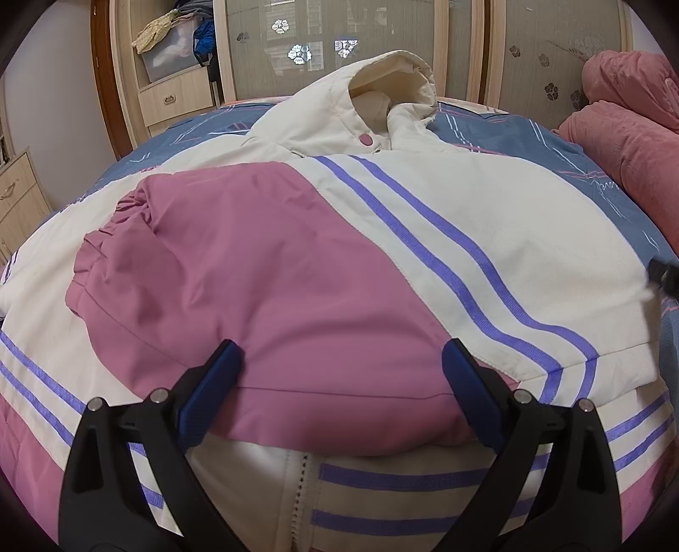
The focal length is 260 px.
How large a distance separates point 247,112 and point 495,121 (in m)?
0.676

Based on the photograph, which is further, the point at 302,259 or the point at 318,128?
the point at 318,128

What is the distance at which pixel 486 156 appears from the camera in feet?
0.585

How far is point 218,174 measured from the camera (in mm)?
161

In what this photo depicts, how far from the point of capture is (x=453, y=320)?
0.397 ft

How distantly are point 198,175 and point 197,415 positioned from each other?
6.17 inches

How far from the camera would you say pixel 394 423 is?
8.7 cm

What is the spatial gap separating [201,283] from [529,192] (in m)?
0.234

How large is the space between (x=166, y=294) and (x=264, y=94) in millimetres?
999

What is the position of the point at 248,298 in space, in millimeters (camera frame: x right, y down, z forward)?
(-44, 13, 121)

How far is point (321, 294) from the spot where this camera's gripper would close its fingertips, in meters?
0.026

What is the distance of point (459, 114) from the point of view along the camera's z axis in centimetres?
55.8

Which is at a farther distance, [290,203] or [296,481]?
[290,203]

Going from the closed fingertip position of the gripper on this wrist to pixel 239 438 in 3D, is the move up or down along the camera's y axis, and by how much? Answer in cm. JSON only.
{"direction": "down", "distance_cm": 3.4}

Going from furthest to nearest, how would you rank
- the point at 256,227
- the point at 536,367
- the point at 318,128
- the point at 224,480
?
the point at 318,128
the point at 256,227
the point at 536,367
the point at 224,480

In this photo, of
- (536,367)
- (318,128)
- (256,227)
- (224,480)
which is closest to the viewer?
(224,480)

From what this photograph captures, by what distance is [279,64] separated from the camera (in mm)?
719

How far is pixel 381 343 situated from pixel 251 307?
6.3 cm

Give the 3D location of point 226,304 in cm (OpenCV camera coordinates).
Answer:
(-5.5, 1.6, 11.9)

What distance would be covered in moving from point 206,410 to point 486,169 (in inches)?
8.99

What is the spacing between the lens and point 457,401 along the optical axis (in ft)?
0.293

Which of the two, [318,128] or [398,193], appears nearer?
[398,193]

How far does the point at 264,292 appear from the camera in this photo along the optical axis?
0.124 metres

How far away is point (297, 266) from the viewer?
0.131 m

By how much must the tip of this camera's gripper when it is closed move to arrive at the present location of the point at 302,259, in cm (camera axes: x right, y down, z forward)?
(-1.9, -4.1, 0.3)

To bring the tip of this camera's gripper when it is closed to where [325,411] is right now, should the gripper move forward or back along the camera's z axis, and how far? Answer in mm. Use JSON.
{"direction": "back", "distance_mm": 40}

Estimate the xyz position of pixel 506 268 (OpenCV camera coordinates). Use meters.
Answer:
(0.097, -0.002, 0.131)
